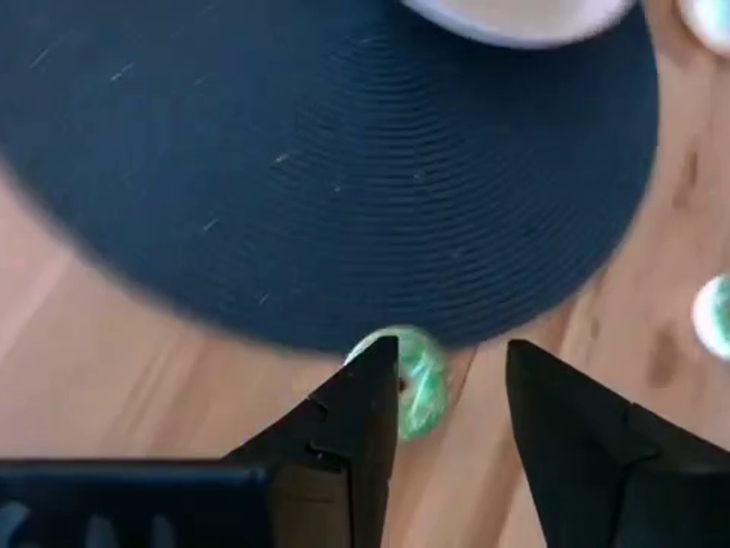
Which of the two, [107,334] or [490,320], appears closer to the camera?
[107,334]

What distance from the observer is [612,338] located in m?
0.261

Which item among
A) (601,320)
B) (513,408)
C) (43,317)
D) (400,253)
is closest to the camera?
(513,408)

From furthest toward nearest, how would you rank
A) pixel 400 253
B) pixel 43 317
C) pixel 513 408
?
pixel 400 253 > pixel 43 317 > pixel 513 408

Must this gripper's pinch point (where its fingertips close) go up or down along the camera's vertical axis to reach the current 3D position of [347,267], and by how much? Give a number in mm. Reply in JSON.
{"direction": "up", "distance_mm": 23}

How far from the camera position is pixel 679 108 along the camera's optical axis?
311mm

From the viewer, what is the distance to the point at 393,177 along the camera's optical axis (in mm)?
250

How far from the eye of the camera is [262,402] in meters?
0.216

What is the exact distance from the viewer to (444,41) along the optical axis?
27.4 centimetres

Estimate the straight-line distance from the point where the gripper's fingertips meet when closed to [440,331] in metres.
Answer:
0.132

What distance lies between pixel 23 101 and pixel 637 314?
0.318m

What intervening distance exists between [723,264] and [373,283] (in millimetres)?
232

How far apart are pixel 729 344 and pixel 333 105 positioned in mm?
258

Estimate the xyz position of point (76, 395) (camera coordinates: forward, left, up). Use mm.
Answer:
(203, 111, -47)

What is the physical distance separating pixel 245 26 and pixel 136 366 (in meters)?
0.168

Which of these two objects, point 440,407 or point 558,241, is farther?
point 558,241

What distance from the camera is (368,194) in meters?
0.245

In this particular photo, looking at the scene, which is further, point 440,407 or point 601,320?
point 601,320

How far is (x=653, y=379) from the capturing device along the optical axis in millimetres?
262

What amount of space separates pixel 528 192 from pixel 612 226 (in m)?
0.057

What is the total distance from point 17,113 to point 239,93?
89 millimetres

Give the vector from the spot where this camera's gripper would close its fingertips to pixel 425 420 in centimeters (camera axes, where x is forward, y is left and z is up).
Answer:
(10.5, -0.5, -4.4)

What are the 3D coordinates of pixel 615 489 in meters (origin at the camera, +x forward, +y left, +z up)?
(0.059, -0.032, -0.028)

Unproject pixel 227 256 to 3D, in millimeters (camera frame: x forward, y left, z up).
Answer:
(224, 60, 8)

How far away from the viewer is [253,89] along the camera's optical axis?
0.244m

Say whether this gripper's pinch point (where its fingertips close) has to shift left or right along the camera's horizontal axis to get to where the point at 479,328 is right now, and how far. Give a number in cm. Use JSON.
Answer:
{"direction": "right", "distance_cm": 3.6}

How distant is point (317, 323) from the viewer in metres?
0.226
